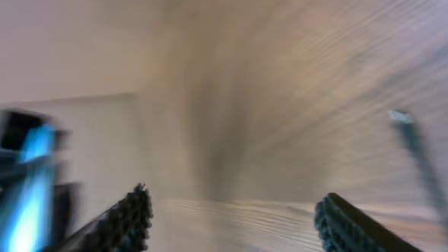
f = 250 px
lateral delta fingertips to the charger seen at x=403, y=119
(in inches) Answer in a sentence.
The left/right displacement of the charger seen at x=403, y=119 relative to the tool tip is 5 inches right.

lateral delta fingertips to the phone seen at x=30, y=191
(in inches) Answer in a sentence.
The left/right displacement of the phone seen at x=30, y=191 relative to the tool tip is 6 inches left.

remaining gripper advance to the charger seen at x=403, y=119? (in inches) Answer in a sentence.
Ignoring sideways offset, the charger seen at x=403, y=119 is ahead of the fingertips along the tool axis by 4 inches.

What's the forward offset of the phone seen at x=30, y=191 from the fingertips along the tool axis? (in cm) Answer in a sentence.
The approach depth from the fingertips to the phone seen at x=30, y=191 is about 6 centimeters.

